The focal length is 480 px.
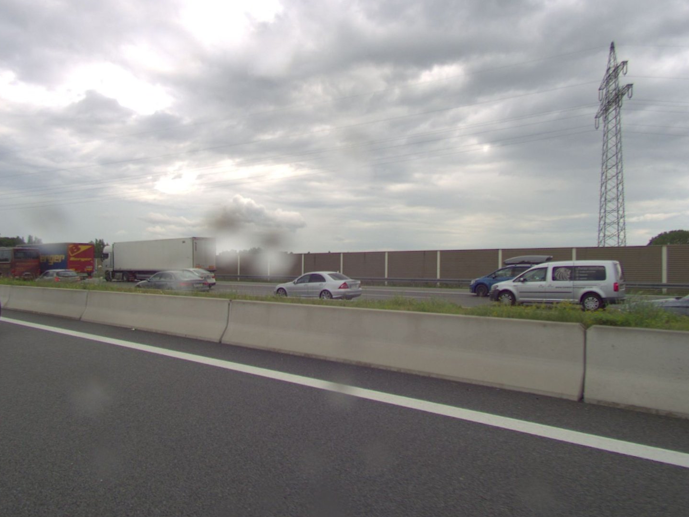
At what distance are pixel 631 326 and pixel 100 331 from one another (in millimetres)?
10702

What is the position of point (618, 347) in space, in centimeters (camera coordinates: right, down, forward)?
(280, 90, 515)

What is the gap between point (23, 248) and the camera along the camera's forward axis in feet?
150

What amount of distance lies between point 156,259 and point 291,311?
38.7 metres

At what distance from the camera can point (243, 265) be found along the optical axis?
178 feet

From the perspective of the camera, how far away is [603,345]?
522 centimetres

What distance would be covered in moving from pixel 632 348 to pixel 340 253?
40.9 m

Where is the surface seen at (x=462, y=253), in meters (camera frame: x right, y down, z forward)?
(9.31, -0.37, 38.69)

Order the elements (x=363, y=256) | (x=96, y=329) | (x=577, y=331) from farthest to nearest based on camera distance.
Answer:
(x=363, y=256)
(x=96, y=329)
(x=577, y=331)

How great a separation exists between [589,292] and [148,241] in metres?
37.8

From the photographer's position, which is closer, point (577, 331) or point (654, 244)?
point (577, 331)

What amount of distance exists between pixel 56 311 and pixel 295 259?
3641 cm

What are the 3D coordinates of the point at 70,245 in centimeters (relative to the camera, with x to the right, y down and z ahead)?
(-2569, -115, 4281)

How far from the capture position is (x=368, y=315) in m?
6.99

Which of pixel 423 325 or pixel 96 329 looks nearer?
pixel 423 325

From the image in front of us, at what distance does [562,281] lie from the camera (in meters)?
18.6

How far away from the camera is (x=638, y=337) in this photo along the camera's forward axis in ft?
16.6

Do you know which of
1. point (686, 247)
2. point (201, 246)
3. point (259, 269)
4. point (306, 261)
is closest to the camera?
point (686, 247)

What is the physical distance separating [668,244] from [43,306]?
3375 centimetres

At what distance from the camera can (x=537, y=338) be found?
5579mm

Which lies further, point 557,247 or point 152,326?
point 557,247

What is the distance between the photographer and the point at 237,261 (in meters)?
54.8

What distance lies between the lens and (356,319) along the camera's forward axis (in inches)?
279
